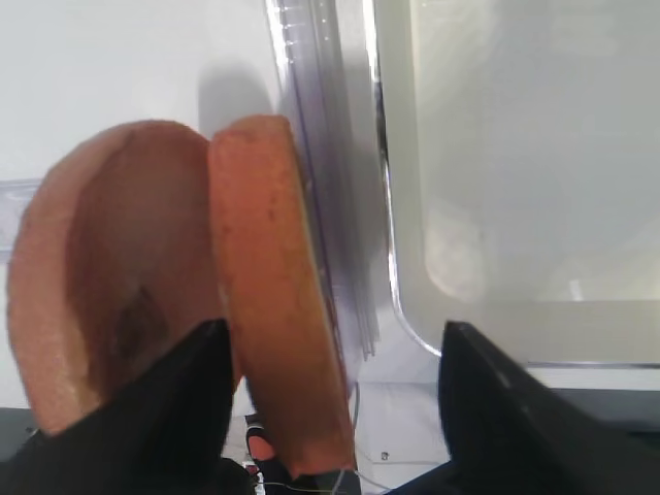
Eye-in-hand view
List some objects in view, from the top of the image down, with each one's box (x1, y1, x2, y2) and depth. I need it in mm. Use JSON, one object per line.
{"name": "clear plastic tray", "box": [377, 0, 660, 363], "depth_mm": 161}
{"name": "clear plastic tray", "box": [0, 179, 40, 263], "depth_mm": 207}

